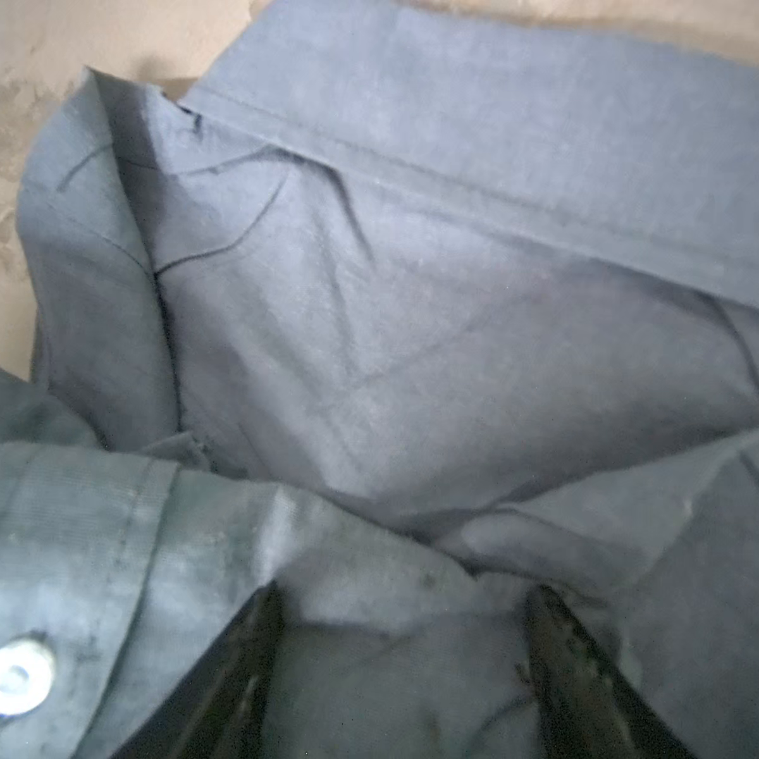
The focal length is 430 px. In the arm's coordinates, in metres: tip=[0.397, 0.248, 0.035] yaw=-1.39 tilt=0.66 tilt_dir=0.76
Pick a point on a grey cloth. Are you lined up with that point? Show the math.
Grey cloth: pixel (513, 372)
Going straight down, the gripper lands at: (398, 618)
Error right in the image ≈ 0.023 m
Error up in the image ≈ 0.051 m
Image right, in the arm's axes = (cos(yaw), sin(yaw)) = (cos(-1.39), sin(-1.39)) = (0.180, -0.984)
Image up, in the arm's axes = (-sin(yaw), cos(yaw)) = (0.984, 0.180)
Move = error right * image right + error up * image up = 0.023 * (0.180, -0.984) + 0.051 * (0.984, 0.180) = (0.054, -0.013) m
Target = tip + move = (0.397, 0.248) + (0.054, -0.013) = (0.451, 0.235) m
Distance to move = sqrt(0.054^2 + (-0.013)^2) = 0.056 m
Lined up (within 0.02 m)? 0.056 >= 0.02, so no
